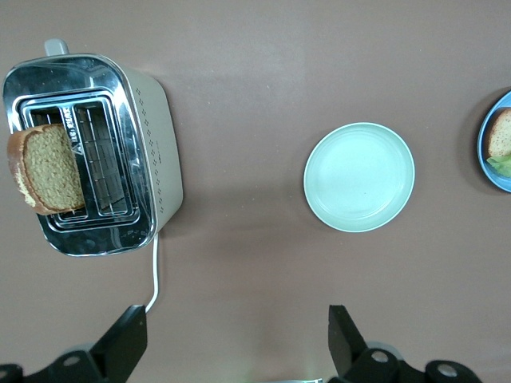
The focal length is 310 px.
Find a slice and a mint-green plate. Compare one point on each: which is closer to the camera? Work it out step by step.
Slice: pixel (43, 167), depth ≈ 35.2 cm
Mint-green plate: pixel (359, 177), depth ≈ 56.8 cm
Compare the depths: 35.2 < 56.8
Closer: slice
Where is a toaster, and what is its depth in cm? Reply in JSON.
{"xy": [110, 107], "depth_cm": 36.1}
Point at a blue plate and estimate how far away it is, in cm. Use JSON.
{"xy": [496, 177], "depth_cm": 55.9}
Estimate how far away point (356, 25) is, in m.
0.514
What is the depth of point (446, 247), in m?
0.608
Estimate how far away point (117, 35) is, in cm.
51.1
